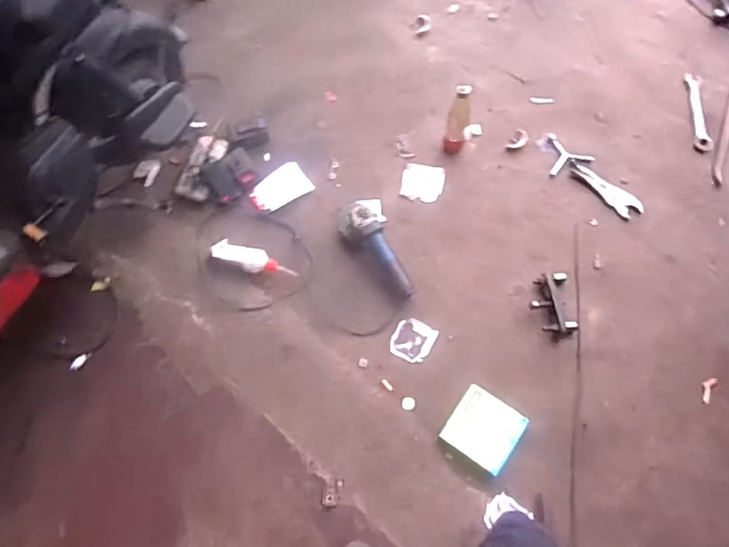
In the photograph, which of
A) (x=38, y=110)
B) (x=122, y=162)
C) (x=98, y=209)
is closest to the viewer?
(x=38, y=110)

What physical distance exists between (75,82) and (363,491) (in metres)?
1.13

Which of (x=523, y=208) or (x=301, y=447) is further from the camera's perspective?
(x=523, y=208)

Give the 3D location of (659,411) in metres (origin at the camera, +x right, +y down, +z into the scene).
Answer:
(0.678, 0.317, 1.297)

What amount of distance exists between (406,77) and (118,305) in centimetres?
103.6

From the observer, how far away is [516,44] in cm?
174.2

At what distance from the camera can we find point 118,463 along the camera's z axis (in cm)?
139.8

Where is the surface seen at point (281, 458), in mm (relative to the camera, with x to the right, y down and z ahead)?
(-197, 437, 1332)

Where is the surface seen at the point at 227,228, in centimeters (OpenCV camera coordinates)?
(-38.4, -12.6, 158.3)

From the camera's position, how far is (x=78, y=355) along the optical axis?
1.46 meters

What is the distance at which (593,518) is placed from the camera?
128.8 cm

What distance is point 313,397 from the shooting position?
1.36 m

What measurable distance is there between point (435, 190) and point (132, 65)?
827 mm

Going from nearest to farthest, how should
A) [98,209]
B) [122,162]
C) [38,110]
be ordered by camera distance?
1. [38,110]
2. [98,209]
3. [122,162]

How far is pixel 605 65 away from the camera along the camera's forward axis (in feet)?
5.79

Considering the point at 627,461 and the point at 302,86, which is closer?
the point at 627,461

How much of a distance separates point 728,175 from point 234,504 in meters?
1.60

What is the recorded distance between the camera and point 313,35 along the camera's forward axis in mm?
1706

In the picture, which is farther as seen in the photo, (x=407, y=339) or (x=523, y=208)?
(x=523, y=208)

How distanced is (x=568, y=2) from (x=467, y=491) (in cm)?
153.4

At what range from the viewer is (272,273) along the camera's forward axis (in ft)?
4.92

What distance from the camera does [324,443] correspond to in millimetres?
1323

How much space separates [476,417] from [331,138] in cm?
87.0
